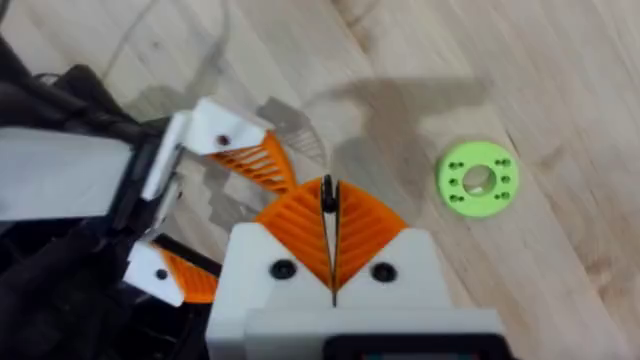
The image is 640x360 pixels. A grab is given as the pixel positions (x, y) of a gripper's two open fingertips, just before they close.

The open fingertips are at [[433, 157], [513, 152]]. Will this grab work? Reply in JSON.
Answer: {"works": true}

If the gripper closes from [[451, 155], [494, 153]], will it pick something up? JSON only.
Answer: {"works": false, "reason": "too_narrow"}

